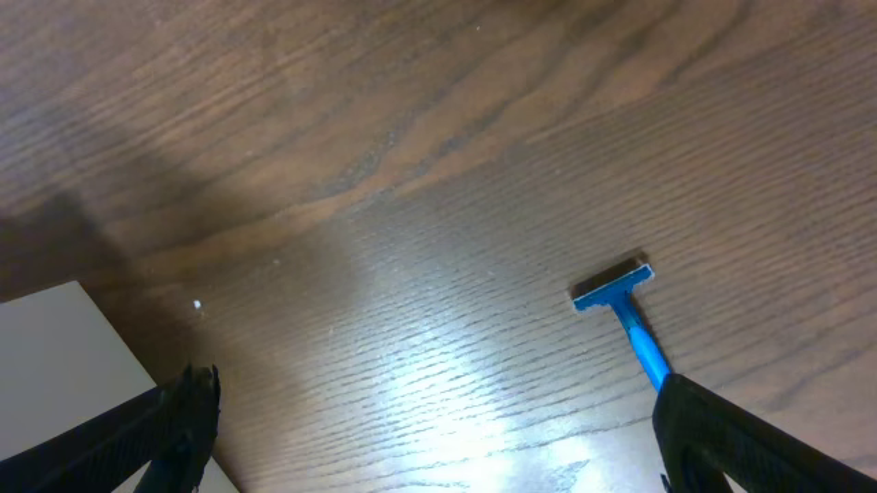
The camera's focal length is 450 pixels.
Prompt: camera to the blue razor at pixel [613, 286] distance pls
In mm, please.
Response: 227

